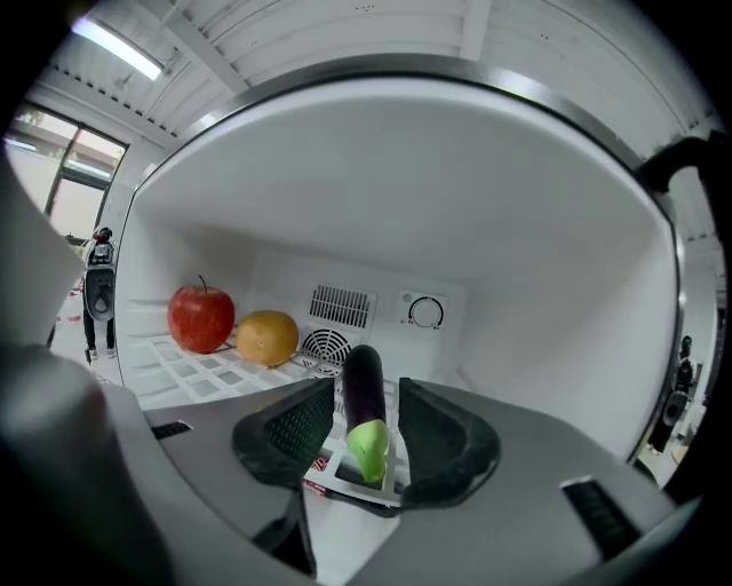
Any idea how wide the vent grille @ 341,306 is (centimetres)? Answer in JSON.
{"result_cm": 4.7}
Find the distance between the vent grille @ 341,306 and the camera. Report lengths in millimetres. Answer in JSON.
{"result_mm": 241}
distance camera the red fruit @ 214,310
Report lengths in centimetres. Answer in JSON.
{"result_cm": 14.6}
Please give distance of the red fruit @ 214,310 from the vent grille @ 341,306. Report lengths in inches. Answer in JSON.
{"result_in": 6.2}
